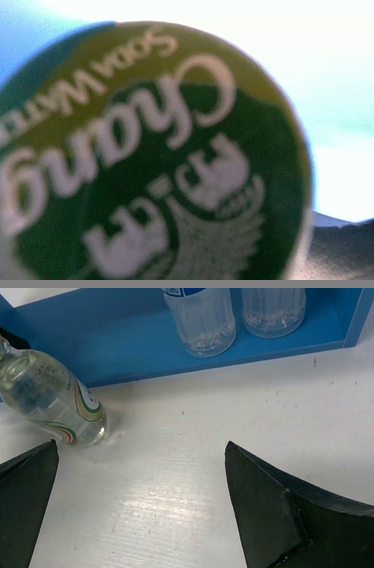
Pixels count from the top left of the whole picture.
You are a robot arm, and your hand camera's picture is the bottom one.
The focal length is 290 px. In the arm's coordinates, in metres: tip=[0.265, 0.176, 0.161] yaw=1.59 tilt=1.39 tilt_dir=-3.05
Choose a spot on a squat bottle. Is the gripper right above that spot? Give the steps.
Squat bottle: pixel (57, 395)
Spot straight below the gripper: (205, 507)
Gap right in the image ≈ -0.107 m
Gap up in the image ≈ 0.087 m
Image right, in the arm's axes = (cos(yaw), sin(yaw)) = (cos(1.59), sin(1.59)) = (-0.019, 1.000)
Image up, in the arm's axes = (-sin(yaw), cos(yaw)) = (-1.000, -0.019)
Move = gap right × image right + gap up × image up = -0.107 × (-0.019, 1.000) + 0.087 × (-1.000, -0.019) = (-0.085, -0.109) m
Goal = tip + move = (0.265, 0.176) + (-0.085, -0.109) = (0.180, 0.067) m
Length of the move = √((-0.085)² + (-0.109)²) = 0.138 m
Lined up (within 0.02 m)? 0.138 ≥ 0.02, so no
